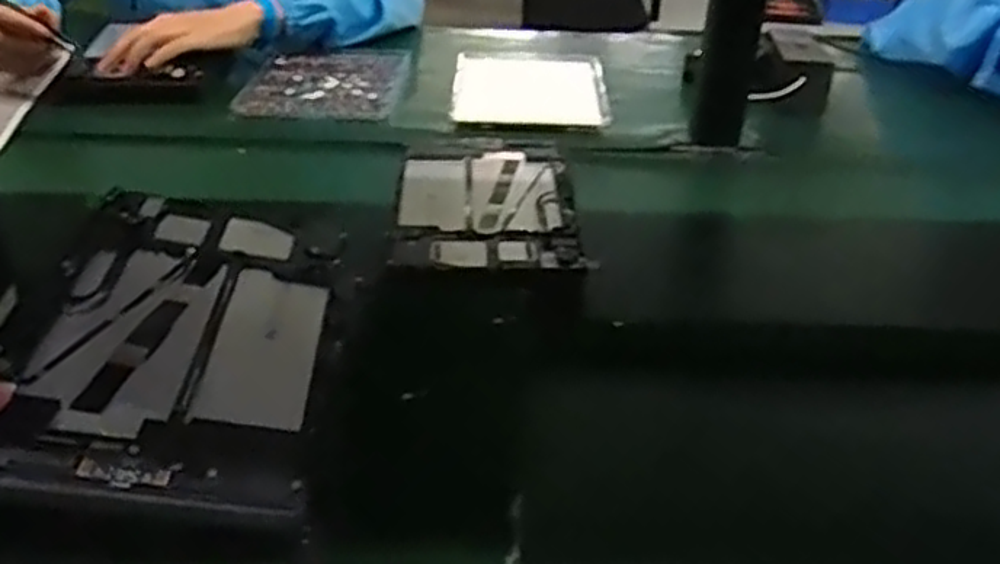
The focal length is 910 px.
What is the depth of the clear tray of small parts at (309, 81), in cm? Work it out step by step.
Edges: (240, 90), (403, 89)
Actual span ≈ 18.5 cm
Span in pixels = √((403 - 240)² + (90 - 89)²) = 163 px
Depth = focal length · actual span / span in pixels = 910 · 18.5 / 163 = 103.3 cm
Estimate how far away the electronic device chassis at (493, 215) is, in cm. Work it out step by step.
Edges: (390, 262), (595, 264)
Actual span ≈ 17.2 cm
Span in pixels = √((595 - 390)² + (264 - 262)²) = 205 px
Depth = focal length · actual span / span in pixels = 910 · 17.2 / 205 = 76.4 cm
